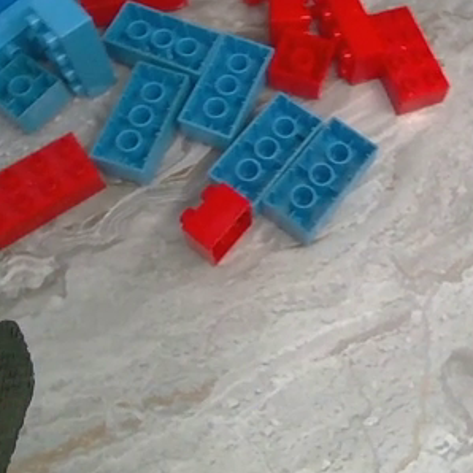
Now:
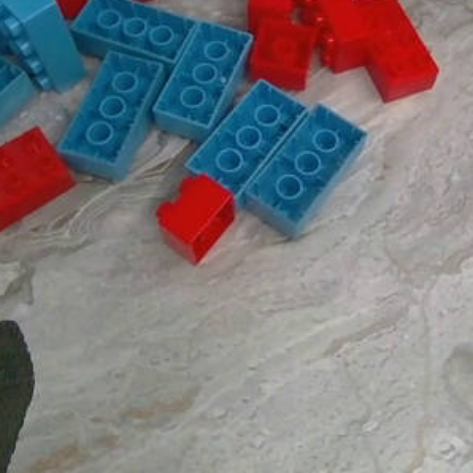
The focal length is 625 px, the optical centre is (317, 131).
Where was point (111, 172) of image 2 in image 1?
[139, 177]
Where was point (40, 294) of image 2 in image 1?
[72, 288]
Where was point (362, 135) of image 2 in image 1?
[373, 148]
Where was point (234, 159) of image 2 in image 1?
[252, 168]
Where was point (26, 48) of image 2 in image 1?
[62, 59]
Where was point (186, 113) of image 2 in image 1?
[209, 123]
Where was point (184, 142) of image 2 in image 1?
[207, 148]
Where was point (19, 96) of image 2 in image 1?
[55, 102]
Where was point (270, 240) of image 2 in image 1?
[284, 244]
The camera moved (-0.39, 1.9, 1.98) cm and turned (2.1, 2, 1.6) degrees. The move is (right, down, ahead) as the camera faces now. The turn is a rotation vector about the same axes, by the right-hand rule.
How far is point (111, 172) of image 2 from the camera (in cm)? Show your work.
In image 1: (139, 177)
Lens distortion: small
Corrected for the turn = (139, 177) rotated by (-2.1, -2, -1.6) degrees = (116, 206)
Disparity in y = 206 − 172 = 34 px
Pixels from centre = 206 − 131 = 75 px
Depth = (focal length × move down − pixels from centre × move ahead) / disparity = (625 × 1.9 − 75 × 1.98) / 34 = (1187.5 − 148.5) / 34 = 1039 / 34 = 30.6 cm
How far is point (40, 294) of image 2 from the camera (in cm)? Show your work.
In image 1: (72, 288)
Lens distortion: small
Corrected for the turn = (72, 288) rotated by (-2.1, -2, -1.6) degrees = (49, 322)
Disparity in y = 322 − 294 = 28 px
Pixels from centre = 322 − 131 = 191 px
Depth = (focal length × move down − pixels from centre × move ahead) / disparity = (625 × 1.9 − 191 × 1.98) / 28 = (1187.5 − 378.18) / 28 = 809.32 / 28 = 28.9 cm
